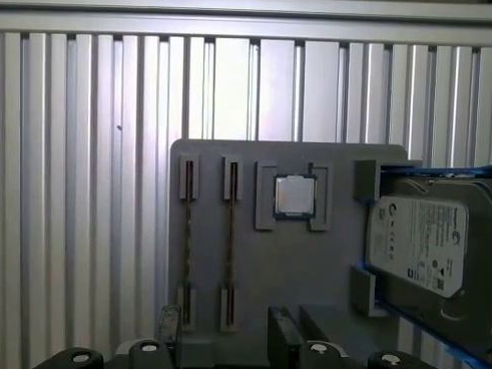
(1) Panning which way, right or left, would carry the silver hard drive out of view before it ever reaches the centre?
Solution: left
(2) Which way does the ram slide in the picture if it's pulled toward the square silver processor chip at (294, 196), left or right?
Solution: right
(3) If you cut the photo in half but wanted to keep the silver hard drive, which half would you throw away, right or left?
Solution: left
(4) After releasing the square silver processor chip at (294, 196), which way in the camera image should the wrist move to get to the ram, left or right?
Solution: left
